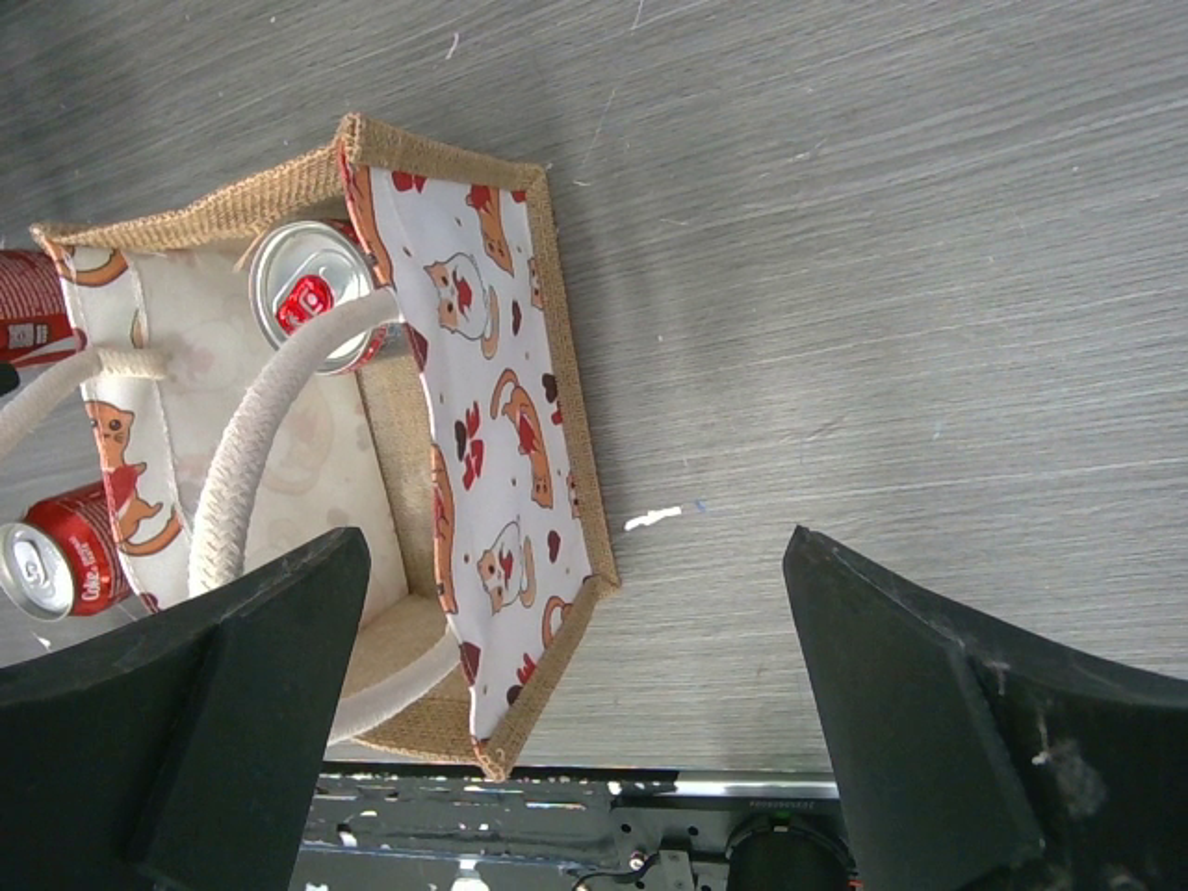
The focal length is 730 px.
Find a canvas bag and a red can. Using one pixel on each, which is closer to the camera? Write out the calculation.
Canvas bag: at (435, 190), depth ≈ 25.9 cm
Red can: at (60, 565), depth ≈ 35.1 cm
Comparison: 25.9 < 35.1
Closer to the camera: canvas bag
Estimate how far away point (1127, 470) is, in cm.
30.5
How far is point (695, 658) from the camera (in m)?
0.39
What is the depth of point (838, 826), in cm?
38.1
